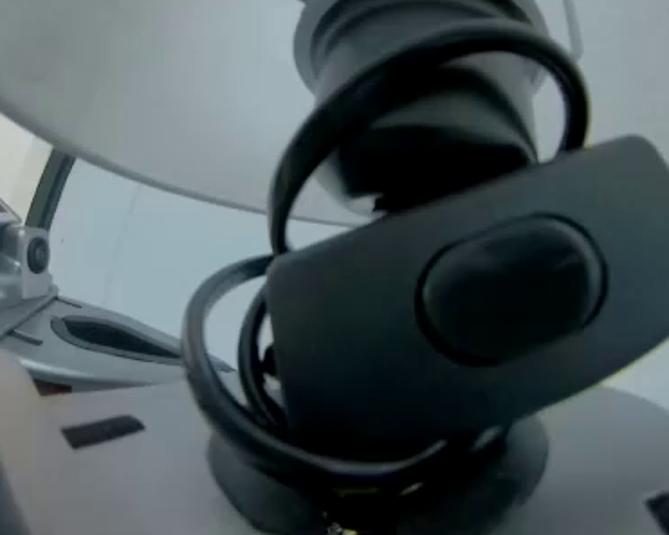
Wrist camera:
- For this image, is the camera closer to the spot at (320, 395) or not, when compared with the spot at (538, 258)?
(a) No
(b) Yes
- (a) No
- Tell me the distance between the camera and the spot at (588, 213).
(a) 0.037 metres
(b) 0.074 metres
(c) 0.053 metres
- (c) 0.053 metres
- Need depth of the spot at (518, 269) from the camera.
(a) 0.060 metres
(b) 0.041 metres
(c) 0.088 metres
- (a) 0.060 metres
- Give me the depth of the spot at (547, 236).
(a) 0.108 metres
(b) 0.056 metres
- (b) 0.056 metres
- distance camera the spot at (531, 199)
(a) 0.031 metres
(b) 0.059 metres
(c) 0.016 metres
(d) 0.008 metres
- (b) 0.059 metres
